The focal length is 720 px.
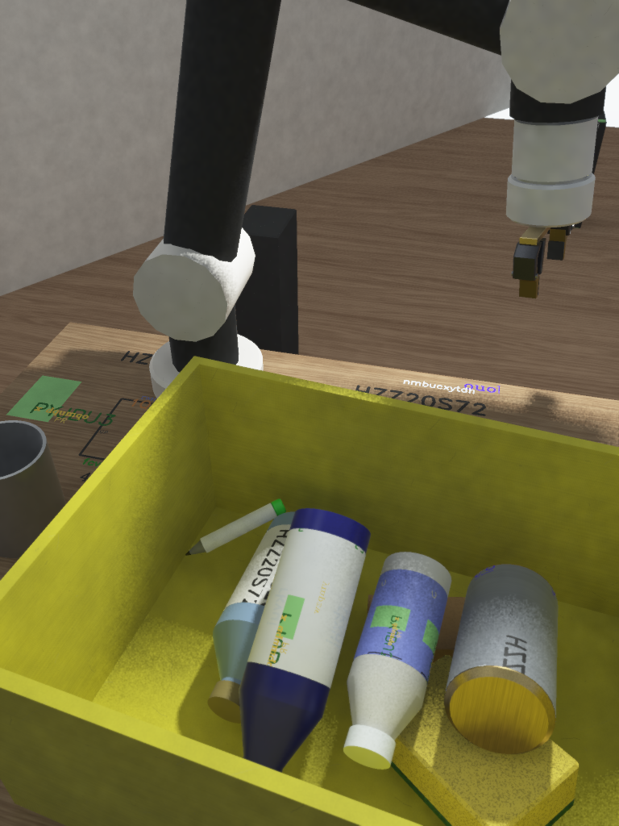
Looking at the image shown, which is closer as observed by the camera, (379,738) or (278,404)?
(379,738)

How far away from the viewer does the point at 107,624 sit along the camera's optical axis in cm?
53.6

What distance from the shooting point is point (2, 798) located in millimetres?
488

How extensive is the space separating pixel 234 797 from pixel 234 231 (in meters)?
0.514

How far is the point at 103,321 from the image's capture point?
2635mm

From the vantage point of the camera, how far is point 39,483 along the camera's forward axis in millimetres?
620

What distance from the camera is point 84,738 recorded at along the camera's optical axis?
14.51 inches

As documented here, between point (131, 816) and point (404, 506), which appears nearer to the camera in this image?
point (131, 816)

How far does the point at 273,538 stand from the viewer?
0.577m

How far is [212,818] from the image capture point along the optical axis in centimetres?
37.3

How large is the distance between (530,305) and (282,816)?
2.592m

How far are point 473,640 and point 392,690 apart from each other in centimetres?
6.1

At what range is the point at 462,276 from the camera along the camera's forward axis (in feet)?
9.498

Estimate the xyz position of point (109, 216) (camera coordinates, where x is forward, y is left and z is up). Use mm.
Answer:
(2956, 820, 803)

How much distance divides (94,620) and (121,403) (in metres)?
0.352

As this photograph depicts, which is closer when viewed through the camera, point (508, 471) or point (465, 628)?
point (465, 628)

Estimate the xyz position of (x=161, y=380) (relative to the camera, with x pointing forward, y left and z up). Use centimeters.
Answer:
(80.0, 16.4, 3.6)
